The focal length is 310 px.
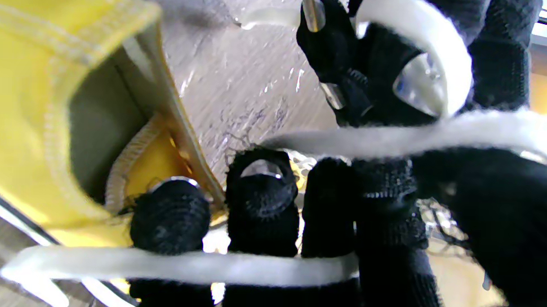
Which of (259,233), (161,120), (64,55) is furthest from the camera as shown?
(161,120)

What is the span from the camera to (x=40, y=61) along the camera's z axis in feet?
0.206

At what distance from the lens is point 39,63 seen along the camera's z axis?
63 mm

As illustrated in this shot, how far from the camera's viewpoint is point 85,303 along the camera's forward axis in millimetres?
182

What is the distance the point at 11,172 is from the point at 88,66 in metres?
0.040

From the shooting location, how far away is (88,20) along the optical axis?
6.2cm

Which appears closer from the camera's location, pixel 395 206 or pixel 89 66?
pixel 89 66

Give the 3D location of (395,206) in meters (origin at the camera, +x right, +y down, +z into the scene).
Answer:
(0.039, 0.017, 0.095)

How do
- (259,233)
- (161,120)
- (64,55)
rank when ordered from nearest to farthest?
1. (64,55)
2. (259,233)
3. (161,120)

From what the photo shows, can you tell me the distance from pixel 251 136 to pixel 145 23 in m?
0.256

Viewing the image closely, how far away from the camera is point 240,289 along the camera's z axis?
87 mm

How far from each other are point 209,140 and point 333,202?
0.537 feet

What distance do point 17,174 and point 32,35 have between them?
3.6 centimetres

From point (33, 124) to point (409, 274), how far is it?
4.07 inches

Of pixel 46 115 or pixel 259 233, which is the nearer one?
pixel 46 115

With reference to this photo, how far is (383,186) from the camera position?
9.5cm

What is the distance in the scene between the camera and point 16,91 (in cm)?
6.7

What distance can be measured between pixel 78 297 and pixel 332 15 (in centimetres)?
19.6

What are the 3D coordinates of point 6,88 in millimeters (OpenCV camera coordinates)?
(-54, -13, 67)

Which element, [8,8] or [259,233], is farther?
[259,233]

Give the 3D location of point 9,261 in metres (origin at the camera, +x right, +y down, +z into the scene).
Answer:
(-0.109, 0.045, 0.134)

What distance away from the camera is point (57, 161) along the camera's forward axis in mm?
74

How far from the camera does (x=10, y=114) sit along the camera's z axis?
69 mm
